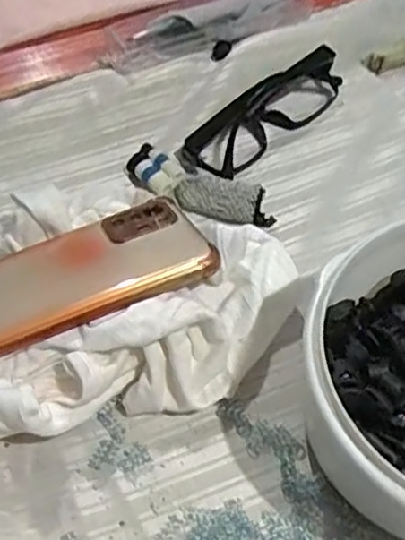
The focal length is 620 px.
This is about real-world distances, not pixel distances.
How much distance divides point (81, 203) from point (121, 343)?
12.1cm

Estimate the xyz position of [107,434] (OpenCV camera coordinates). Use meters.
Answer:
(-0.052, 0.089, 0.321)

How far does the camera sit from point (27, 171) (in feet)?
1.435

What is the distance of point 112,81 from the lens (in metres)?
0.479

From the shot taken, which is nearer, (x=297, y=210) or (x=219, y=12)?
(x=297, y=210)

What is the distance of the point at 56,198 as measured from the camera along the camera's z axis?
38.7 centimetres

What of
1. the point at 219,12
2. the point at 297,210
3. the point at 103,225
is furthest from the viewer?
the point at 219,12

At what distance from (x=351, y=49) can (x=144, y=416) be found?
1.085ft

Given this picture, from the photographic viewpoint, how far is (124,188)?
42.5 centimetres

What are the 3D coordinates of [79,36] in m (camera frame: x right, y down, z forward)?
(-0.102, -0.182, 0.539)

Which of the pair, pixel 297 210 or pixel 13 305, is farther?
pixel 297 210

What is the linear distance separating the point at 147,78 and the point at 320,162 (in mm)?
137

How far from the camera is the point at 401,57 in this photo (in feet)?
1.699

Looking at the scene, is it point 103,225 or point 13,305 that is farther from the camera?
point 103,225

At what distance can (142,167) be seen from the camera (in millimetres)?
430

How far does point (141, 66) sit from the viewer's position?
48.4cm

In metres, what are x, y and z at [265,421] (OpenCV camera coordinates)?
(0.034, 0.083, 0.332)

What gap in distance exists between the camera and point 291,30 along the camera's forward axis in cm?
51.9

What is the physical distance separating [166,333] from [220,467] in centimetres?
7.6

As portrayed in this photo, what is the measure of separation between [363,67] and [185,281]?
0.268 meters

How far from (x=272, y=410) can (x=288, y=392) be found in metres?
0.014

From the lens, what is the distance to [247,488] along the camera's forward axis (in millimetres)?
309

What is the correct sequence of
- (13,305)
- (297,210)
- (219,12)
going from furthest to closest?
(219,12) > (297,210) > (13,305)
